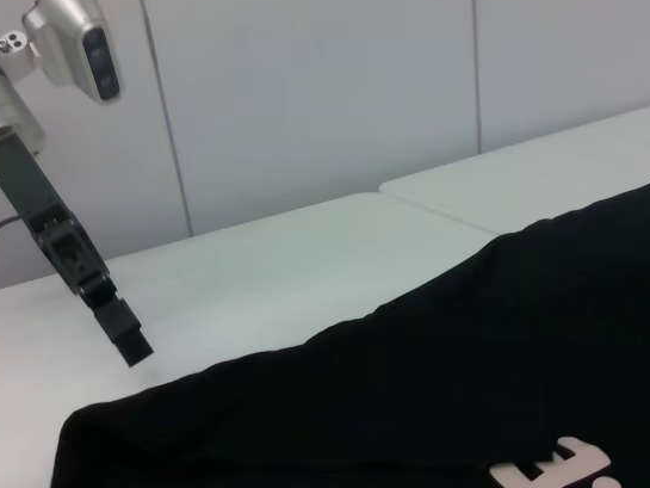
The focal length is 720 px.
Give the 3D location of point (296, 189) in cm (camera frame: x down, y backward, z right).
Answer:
(-6.6, -86.2, -3.4)

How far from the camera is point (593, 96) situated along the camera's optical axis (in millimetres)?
1011

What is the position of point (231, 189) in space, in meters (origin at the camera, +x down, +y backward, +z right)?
(-0.063, -0.828, -0.107)

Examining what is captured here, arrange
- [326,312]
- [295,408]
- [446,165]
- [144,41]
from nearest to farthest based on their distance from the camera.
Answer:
[295,408], [326,312], [144,41], [446,165]

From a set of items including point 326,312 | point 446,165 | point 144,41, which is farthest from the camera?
point 446,165

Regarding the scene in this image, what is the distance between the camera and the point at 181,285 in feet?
2.129

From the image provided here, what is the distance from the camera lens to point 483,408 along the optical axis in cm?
41.0

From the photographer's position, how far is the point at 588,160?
2.793 ft

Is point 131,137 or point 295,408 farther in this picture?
point 131,137

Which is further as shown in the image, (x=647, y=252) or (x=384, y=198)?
(x=384, y=198)

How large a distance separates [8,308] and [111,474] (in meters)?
0.319

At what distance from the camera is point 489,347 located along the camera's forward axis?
472 mm

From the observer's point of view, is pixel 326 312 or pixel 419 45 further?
pixel 419 45

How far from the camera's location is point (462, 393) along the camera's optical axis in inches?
16.85

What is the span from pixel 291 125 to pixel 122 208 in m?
0.213

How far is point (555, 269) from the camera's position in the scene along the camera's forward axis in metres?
0.576

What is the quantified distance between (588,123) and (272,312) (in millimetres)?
647

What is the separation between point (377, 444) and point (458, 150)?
0.619 metres

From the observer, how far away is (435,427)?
0.398 metres

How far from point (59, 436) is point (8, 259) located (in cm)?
36.5

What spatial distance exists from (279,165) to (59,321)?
0.331 m

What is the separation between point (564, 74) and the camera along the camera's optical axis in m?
0.980

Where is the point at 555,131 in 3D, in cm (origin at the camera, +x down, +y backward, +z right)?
(-15.4, -100.1, 31.5)
